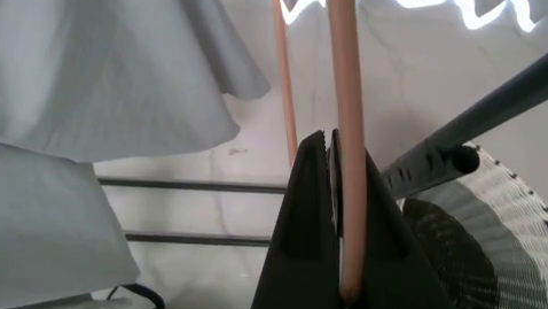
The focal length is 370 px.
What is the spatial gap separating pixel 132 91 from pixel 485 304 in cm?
88.2

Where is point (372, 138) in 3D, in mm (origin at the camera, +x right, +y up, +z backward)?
(286, 48, -1064)

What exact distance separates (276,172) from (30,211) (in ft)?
2.328

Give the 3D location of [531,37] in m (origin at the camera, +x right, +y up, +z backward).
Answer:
(0.872, 0.397, -1.181)

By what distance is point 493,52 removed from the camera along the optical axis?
116.5 cm

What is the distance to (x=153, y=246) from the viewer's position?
3.335ft

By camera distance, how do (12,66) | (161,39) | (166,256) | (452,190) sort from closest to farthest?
(12,66) → (161,39) → (452,190) → (166,256)

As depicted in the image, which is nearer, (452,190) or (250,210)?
(452,190)

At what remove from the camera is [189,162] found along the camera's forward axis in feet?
3.488

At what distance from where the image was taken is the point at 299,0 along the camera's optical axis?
1.176 meters

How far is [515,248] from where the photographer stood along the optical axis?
0.723 metres

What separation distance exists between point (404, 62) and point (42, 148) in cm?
103.5

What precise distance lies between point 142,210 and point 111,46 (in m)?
0.751

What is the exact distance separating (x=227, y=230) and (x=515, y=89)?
0.904m

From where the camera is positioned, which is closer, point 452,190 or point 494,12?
point 452,190

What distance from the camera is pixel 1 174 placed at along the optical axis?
37.3 centimetres

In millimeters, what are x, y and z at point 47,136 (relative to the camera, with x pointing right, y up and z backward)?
(-217, 18, -365)

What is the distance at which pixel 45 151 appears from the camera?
0.379 metres

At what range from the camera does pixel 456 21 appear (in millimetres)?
1183

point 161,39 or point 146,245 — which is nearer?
point 161,39

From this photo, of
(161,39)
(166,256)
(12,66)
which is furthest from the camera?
(166,256)

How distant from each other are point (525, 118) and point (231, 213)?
969 millimetres

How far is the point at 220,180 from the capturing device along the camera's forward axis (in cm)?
106.2
